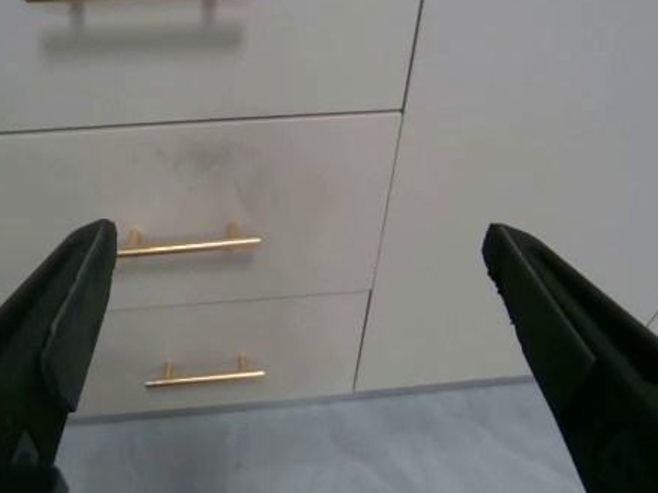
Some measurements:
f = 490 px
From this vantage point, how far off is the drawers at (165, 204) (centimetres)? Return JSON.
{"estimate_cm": 44.6}
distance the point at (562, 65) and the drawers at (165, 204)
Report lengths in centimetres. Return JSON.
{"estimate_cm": 36.7}
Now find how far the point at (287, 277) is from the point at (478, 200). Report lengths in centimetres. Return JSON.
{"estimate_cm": 22.0}
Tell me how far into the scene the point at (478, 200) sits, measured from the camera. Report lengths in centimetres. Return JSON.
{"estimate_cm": 53.4}
